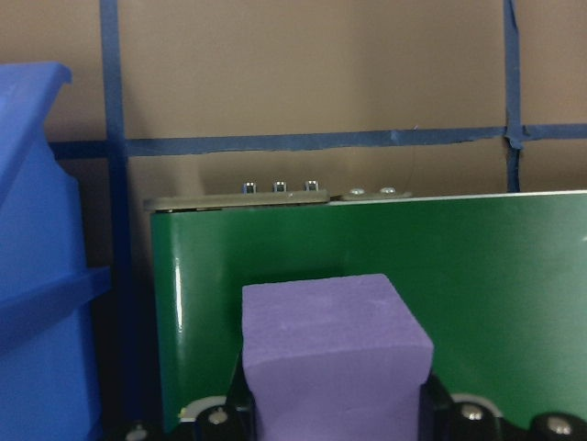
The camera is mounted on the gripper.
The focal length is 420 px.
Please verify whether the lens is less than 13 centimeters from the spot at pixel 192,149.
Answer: no
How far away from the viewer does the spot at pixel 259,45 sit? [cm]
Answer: approx. 24.9 centimeters
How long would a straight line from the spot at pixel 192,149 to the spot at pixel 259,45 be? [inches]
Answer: approx. 2.9 inches
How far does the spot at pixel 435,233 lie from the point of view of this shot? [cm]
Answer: approx. 19.2 centimeters
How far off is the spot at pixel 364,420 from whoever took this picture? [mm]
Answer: approx. 133 millimeters
